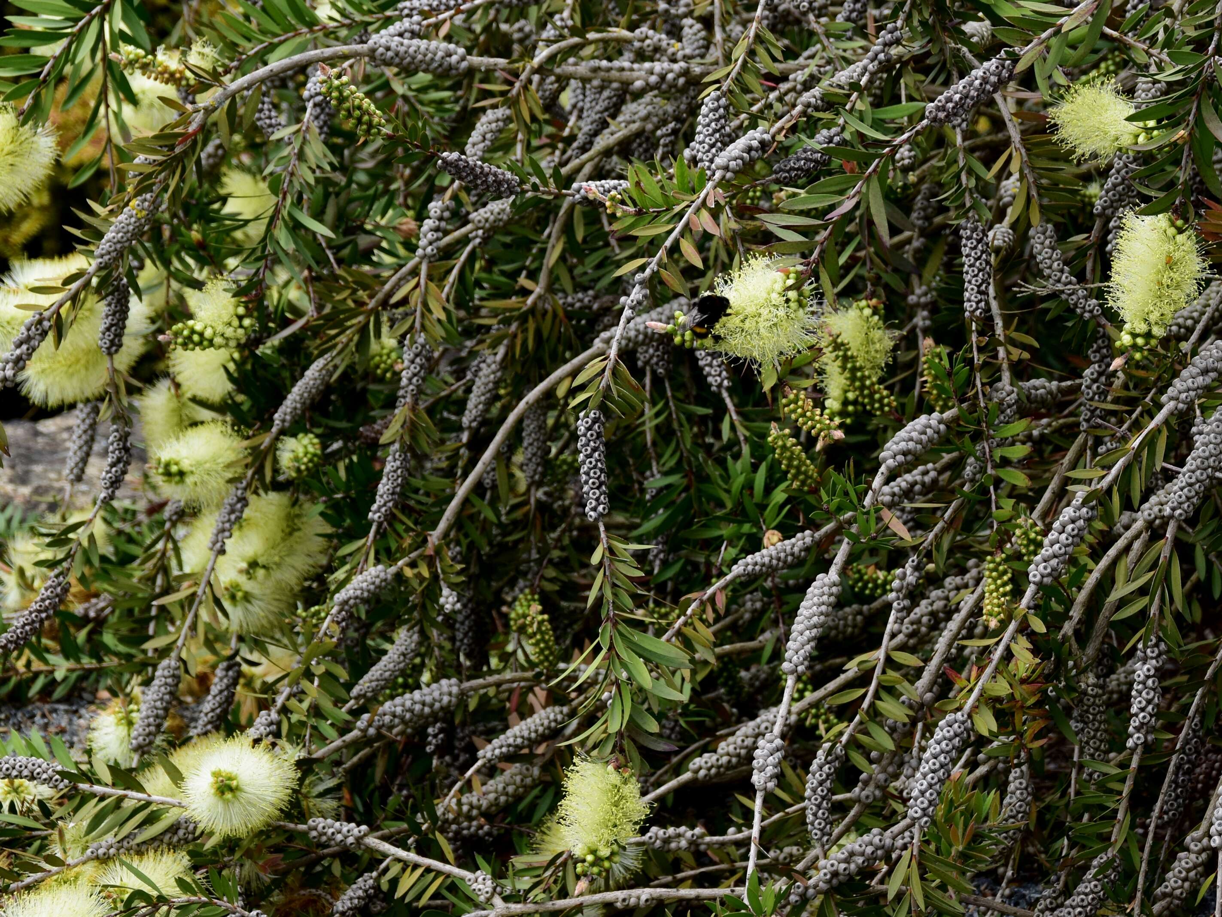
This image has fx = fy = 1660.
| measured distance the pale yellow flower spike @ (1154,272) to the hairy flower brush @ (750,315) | 19 cm |
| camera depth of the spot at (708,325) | 79 cm |
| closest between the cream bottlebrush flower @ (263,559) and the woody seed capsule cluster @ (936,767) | The woody seed capsule cluster |
